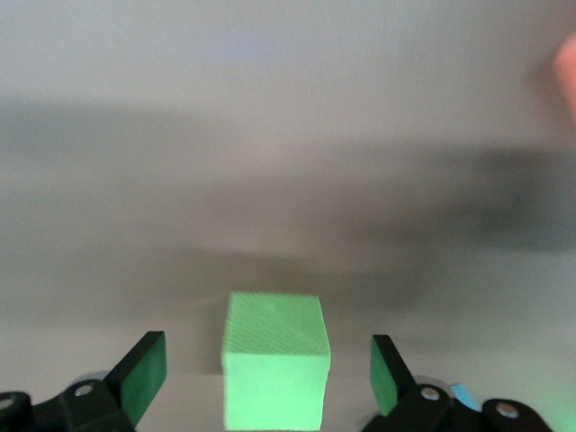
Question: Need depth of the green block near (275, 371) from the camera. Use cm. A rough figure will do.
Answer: 17

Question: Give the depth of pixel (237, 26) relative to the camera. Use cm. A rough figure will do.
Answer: 18

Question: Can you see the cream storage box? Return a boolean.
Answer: false

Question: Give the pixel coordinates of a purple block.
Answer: not in this picture

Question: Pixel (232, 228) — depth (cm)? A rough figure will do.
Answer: 23

